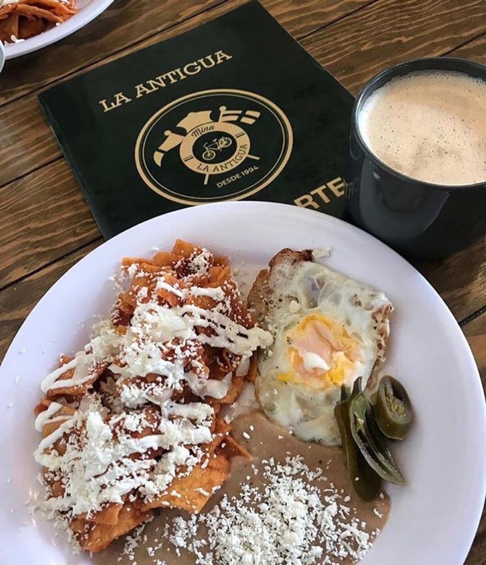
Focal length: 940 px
**Question:** To grasp the fried egg, what opening width is needed?
**Answer:** Approximately 68 mm

**Question:** Measure the straight-line distance from the fried tortilla chip at (194, 486) to the egg yolk at (321, 347).
**Answer:** Approximately 100 mm

**Question:** Would you mind estimating how wide the egg yolk is?
**Answer:** Approximately 40 mm

**Question:** How much length does the fried egg have?
**Answer:** Approximately 100 mm

